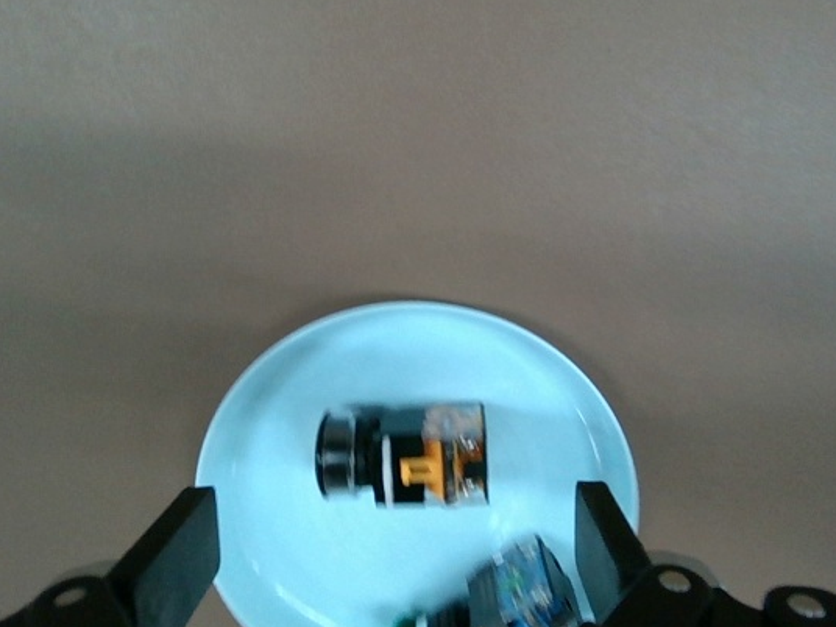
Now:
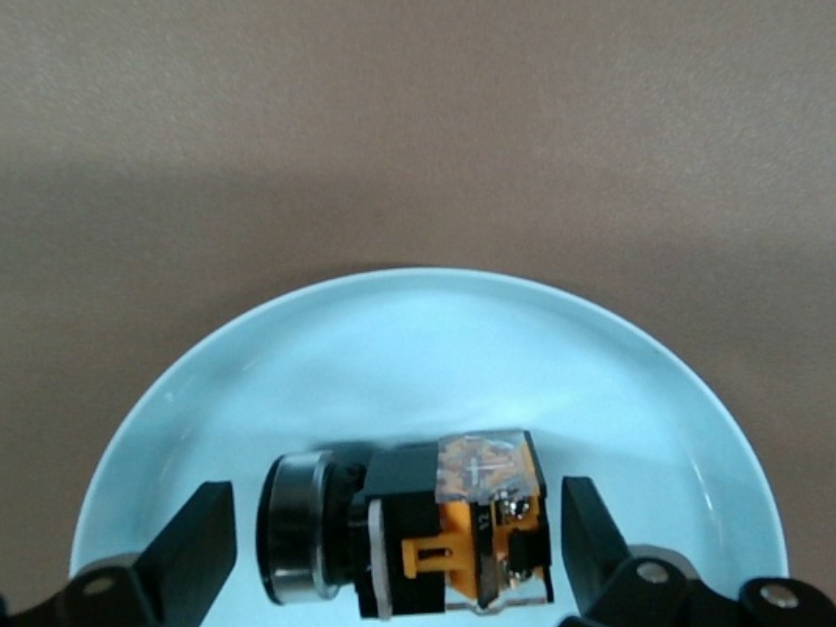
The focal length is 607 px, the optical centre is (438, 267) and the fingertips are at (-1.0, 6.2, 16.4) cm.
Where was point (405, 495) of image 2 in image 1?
[403, 437]
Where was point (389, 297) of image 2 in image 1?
[397, 318]
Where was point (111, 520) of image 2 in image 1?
[222, 443]
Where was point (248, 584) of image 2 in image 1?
[309, 484]
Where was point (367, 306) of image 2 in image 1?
[383, 323]
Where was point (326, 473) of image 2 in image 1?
[357, 423]
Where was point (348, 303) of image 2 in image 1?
[372, 320]
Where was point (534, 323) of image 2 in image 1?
[489, 336]
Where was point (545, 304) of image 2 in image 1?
[495, 326]
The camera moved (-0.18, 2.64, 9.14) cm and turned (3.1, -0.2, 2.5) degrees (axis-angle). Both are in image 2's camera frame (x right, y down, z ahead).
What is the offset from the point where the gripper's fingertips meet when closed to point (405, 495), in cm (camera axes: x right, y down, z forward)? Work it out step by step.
Match in image 1: (403, 437)
Lens distortion: small
Without the rotation = (403, 437) rotated by (-3.1, 0.2, -2.5) degrees = (413, 474)
Parallax in y = 474 − 495 = -21 px
Pixels from centre = 474 − 267 = 207 px
Depth = (focal length × move down − pixels from centre × move ahead) / parallax = (607 × 2.64 − 207 × 9.14) / (-21) = (1602.48 − 1891.98) / (-21) = -289.5 / (-21) = 13.8 cm
Right of the camera = (x − centre x) × depth / focal length = (405 − 438) × 13.8 / 607 = -0.8 cm
Down from the camera = (y − centre y) × depth / focal length = (495 − 267) × 13.8 / 607 = 5.2 cm
Offset = (right, down, depth) − fingertips = (-0.8, 5.2, 13.8) − (-1.0, 6.2, 16.4) = (0.2, -1.0, -2.6) cm
Is that point where the fingertips would close? maybe
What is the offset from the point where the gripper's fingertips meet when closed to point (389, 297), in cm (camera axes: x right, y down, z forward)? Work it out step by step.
Match in image 1: (397, 318)
Lens distortion: small
Without the rotation = (397, 318) rotated by (-3.1, 0.2, -2.5) degrees = (402, 353)
Parallax in y = 353 − 297 = 56 px
Pixels from centre = 353 − 267 = 86 px
Depth = (focal length × move down − pixels from centre × move ahead) / parallax = (607 × 2.64 − 86 × 9.14) / 56 = (1602.48 − 786.04) / 56 = 816.44 / 56 = 14.6 cm
Right of the camera = (x − centre x) × depth / focal length = (389 − 438) × 14.6 / 607 = -1.2 cm
Down from the camera = (y − centre y) × depth / focal length = (297 − 267) × 14.6 / 607 = 0.7 cm
Offset = (right, down, depth) − fingertips = (-1.2, 0.7, 14.6) − (-1.0, 6.2, 16.4) = (-0.2, -5.5, -1.8) cm
Is that point where the fingertips would close? no
